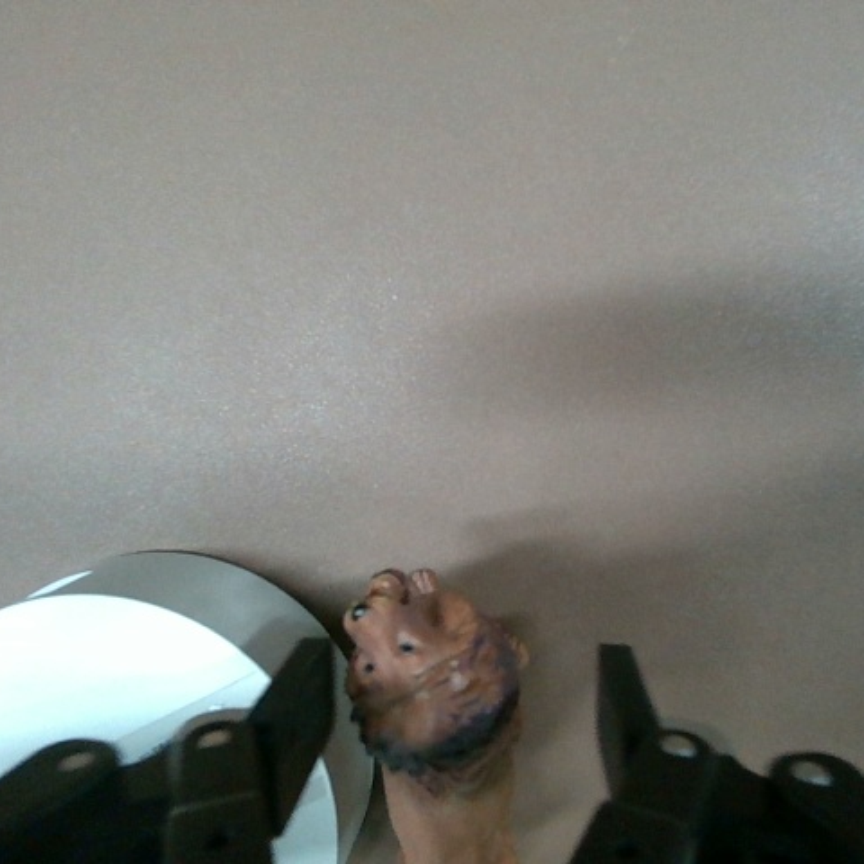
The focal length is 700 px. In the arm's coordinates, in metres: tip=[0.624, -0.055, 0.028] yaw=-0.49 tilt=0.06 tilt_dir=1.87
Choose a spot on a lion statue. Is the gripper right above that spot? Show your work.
Lion statue: pixel (432, 674)
Where the gripper would land: (464, 703)
Gap right in the picture ≈ -0.002 m
Gap up in the picture ≈ 0.021 m
Picture right, in the arm's axes = (cos(yaw), sin(yaw)) = (cos(-0.49), sin(-0.49)) = (0.882, -0.471)
Picture up, in the arm's axes = (-sin(yaw), cos(yaw)) = (0.471, 0.882)
Move = gap right · picture right + gap up · picture up = -0.002 · (0.882, -0.471) + 0.021 · (0.471, 0.882) = (0.008, 0.019) m
Target = tip + move = (0.624, -0.055) + (0.008, 0.019) = (0.632, -0.036) m
Length of the move = √(0.008² + 0.019²) = 0.021 m
Lined up (within 0.02 m)? 0.021 ≥ 0.02, so no
